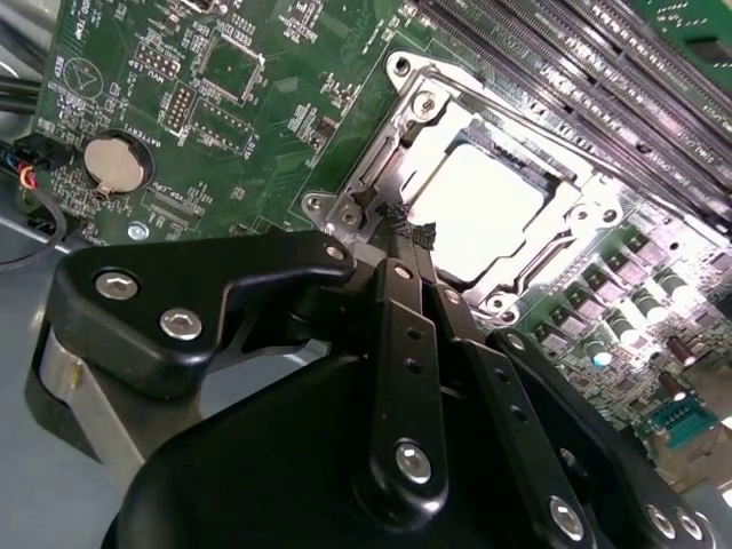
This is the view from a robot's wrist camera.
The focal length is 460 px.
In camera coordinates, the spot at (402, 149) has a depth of 15.0 cm.
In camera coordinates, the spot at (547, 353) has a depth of 20.2 cm.
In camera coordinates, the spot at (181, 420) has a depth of 6.9 cm.
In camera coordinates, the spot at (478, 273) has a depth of 17.3 cm.
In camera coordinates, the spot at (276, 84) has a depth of 14.6 cm.
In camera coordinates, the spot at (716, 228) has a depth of 16.0 cm.
